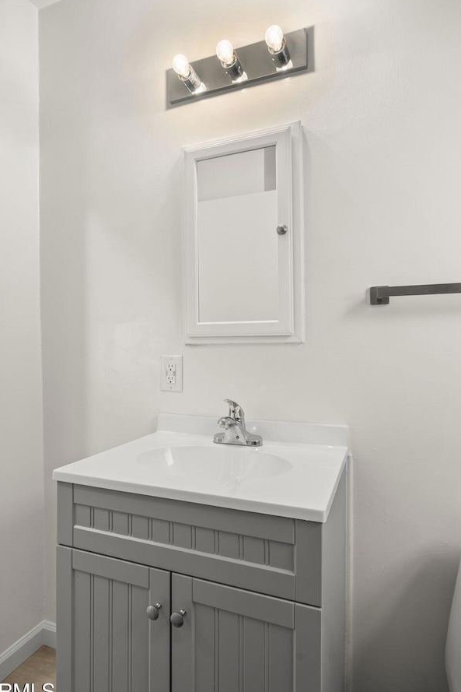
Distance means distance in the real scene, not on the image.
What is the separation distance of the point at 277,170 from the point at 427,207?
446 mm

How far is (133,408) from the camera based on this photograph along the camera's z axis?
1.52 m

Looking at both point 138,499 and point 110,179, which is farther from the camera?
point 110,179

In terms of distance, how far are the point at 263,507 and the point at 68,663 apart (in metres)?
0.66

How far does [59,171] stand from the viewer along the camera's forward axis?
1.65 m

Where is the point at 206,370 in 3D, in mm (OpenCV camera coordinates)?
(-80, 82, 1418)

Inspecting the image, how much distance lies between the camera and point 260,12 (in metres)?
1.35

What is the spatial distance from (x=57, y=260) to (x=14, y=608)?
1.28 m

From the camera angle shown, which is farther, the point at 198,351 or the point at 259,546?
the point at 198,351

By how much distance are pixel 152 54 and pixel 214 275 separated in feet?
2.68

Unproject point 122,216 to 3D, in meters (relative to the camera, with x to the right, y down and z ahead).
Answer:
(-0.39, -0.46, 1.54)

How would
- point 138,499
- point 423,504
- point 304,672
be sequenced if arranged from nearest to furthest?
point 304,672
point 138,499
point 423,504

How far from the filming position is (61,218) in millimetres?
1645

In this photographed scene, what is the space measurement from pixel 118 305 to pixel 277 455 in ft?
2.57

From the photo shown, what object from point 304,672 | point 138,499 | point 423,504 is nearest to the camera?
point 304,672

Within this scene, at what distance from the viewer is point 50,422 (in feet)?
5.45

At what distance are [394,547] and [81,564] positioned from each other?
83cm

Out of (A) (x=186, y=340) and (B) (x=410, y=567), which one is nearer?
(B) (x=410, y=567)

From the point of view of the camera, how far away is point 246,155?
136 cm

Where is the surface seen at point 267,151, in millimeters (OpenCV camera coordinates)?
(112, -598, 1330)

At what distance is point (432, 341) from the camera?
116 centimetres

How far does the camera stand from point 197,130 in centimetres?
144

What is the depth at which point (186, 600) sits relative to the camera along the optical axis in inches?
35.6
